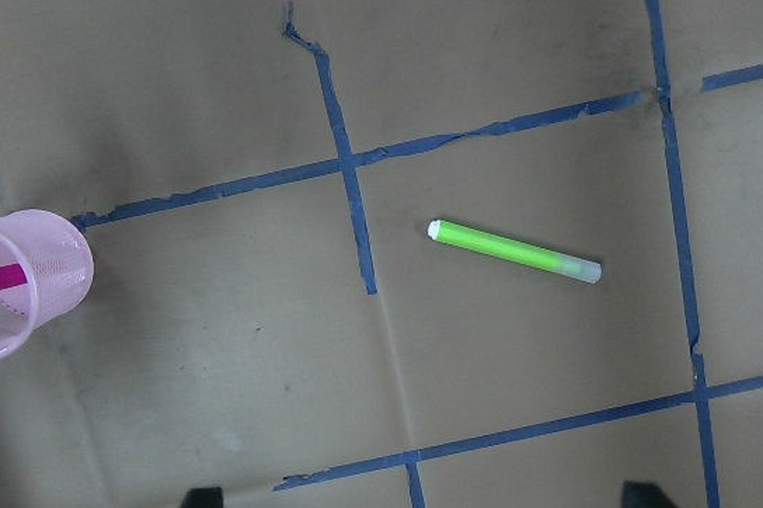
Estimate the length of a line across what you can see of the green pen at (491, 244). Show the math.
Actual span ≈ 13.6 cm
Edges: (428, 227), (600, 274)
Span in the image = √((600 - 428)² + (274 - 227)²) = 178 px
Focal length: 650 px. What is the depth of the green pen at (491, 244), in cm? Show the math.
Distance = focal length · actual span / span in the image = 650 · 13.6 / 178 = 49.7 cm
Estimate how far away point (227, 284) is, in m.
0.493
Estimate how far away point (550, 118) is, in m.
0.478
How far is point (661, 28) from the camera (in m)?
0.468
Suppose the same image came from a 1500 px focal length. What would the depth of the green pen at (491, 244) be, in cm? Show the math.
Distance = focal length · actual span / span in the image = 1500 · 13.6 / 178 = 114.6 cm
